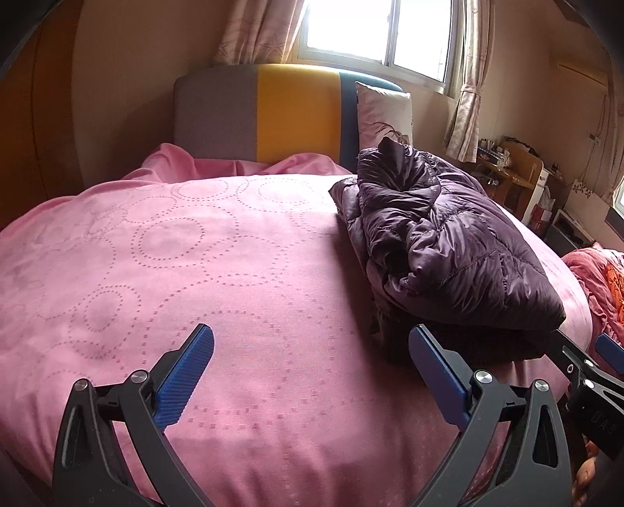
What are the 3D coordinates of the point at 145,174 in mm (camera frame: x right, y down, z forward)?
(-509, -270, 580)

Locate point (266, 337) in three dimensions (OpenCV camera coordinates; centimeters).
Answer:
(-3.7, 6.2, 19.1)

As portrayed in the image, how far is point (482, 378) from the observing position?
2.44 inches

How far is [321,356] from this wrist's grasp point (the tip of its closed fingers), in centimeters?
6.4

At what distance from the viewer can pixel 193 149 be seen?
33.78 inches

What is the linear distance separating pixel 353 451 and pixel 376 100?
114.8cm

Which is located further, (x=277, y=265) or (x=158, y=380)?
(x=277, y=265)

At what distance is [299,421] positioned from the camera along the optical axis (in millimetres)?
136

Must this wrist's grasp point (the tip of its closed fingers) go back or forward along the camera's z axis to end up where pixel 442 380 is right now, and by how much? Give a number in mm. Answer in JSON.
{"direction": "back", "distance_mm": 55}

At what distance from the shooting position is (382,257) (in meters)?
0.16

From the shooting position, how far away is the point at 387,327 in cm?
17.0

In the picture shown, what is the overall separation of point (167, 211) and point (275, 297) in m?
0.25

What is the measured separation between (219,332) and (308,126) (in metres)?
1.00

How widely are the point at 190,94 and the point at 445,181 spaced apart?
1048 mm

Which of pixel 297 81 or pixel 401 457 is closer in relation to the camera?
pixel 401 457

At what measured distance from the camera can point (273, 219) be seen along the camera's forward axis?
0.34 m

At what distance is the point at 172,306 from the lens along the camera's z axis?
0.20 m

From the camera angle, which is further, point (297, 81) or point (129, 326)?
point (297, 81)

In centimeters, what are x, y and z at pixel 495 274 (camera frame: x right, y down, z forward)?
(12.7, 0.8, 13.2)

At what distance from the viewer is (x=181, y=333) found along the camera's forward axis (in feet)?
0.59

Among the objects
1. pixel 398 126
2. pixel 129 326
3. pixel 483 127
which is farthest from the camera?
pixel 483 127

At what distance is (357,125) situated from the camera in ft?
3.18

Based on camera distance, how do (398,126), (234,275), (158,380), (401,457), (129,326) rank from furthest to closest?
(398,126) > (234,275) > (129,326) > (401,457) > (158,380)

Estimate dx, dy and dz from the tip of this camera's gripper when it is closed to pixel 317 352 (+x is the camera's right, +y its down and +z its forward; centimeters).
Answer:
(0.5, 3.7, 5.3)

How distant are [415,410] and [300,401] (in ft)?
0.28

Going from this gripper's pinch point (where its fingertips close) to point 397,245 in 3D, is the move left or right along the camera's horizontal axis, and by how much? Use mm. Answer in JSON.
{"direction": "right", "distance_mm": 58}

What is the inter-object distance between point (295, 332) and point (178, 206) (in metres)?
0.30
